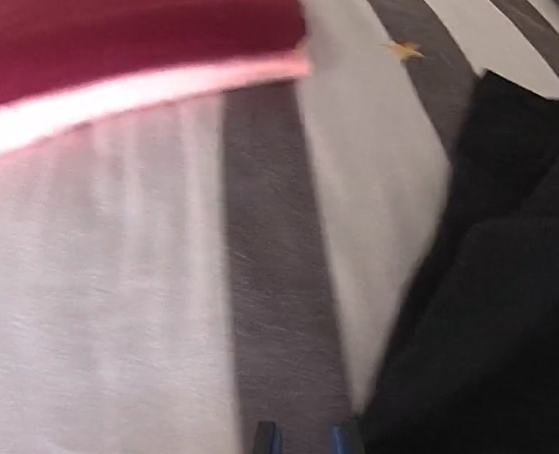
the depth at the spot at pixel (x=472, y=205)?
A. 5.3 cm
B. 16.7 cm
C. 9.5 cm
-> B
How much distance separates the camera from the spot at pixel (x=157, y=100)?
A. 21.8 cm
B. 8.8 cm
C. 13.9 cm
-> A
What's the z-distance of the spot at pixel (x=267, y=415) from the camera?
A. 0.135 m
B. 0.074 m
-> A
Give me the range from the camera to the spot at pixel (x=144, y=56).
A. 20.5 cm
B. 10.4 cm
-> A
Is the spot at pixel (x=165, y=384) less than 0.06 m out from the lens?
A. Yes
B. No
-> B
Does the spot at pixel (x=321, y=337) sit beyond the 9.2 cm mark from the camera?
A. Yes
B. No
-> A
